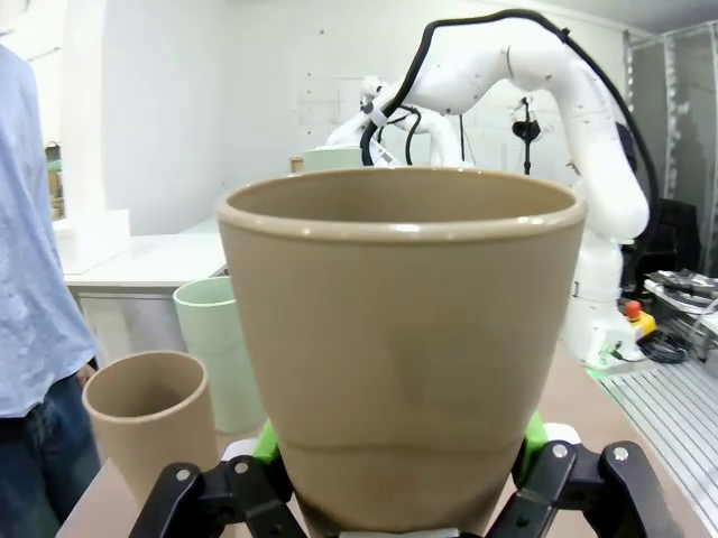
How far does the spot at (403, 427) lie from the point of view of this shot?
7.1 cm
Which one's further back, the held tan cup at (402, 360) or the spot at (158, 327)?
the spot at (158, 327)
How far apart are the spot at (344, 179) and the spot at (158, 327) in real space, point to point?
233.5 cm
Pick the farther one: the spot at (159, 340) or the spot at (172, 293).
the spot at (159, 340)
how far away is the spot at (344, 179) from the camera in this shot
11.8 cm
distance the spot at (403, 427) and the held tan cup at (402, 360)
1.6 cm
